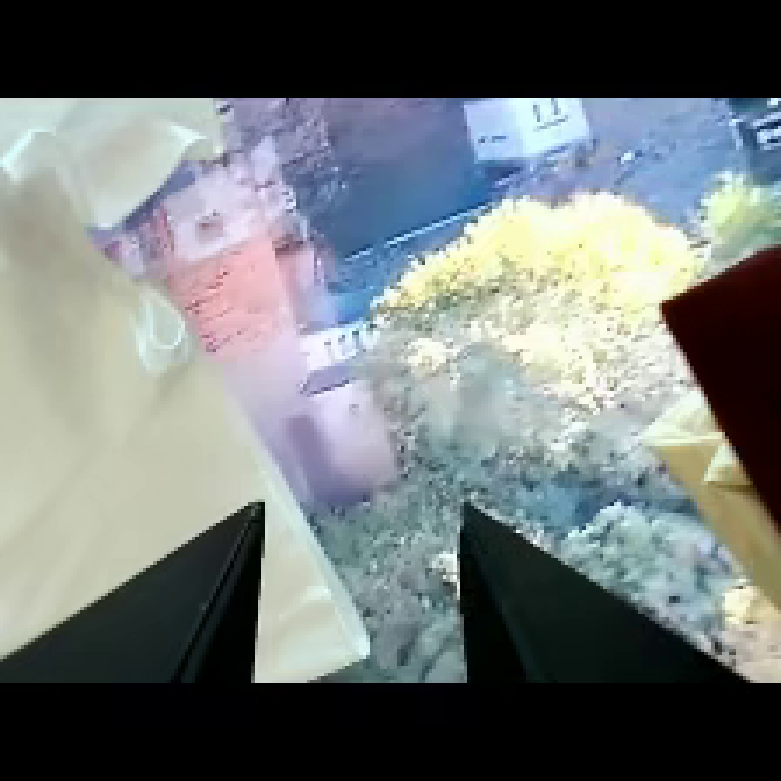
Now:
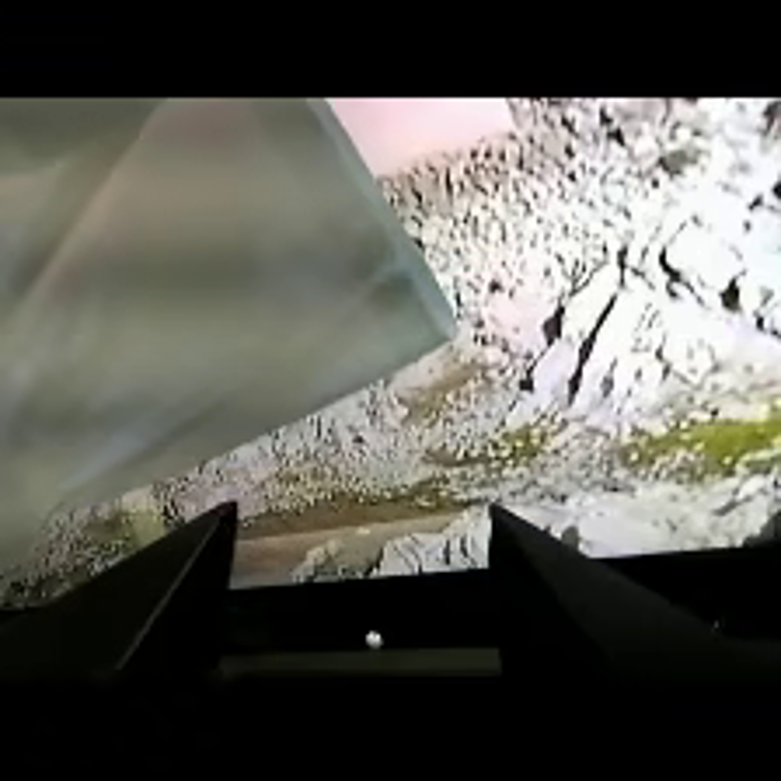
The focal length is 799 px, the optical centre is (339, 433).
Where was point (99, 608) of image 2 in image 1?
on the gripper
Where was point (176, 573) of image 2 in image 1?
on the gripper
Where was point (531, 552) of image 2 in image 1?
on the gripper
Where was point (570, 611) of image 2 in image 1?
on the gripper
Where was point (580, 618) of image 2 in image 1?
on the gripper
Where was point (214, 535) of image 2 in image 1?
on the gripper
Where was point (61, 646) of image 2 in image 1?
on the gripper
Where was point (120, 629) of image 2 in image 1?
on the gripper
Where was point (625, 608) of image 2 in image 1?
on the gripper
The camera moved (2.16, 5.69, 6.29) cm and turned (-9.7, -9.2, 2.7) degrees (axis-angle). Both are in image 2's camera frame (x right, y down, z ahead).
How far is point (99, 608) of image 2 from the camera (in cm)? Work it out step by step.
In image 1: it moves with the camera, so can't triangulate
Depth by eye ≈ 11.5 cm
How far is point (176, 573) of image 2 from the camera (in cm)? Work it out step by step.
In image 1: it moves with the camera, so can't triangulate
Depth by eye ≈ 12.9 cm
